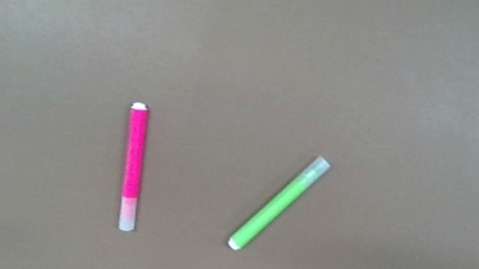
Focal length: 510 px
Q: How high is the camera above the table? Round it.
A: about 21 inches
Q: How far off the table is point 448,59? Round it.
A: about 0 inches
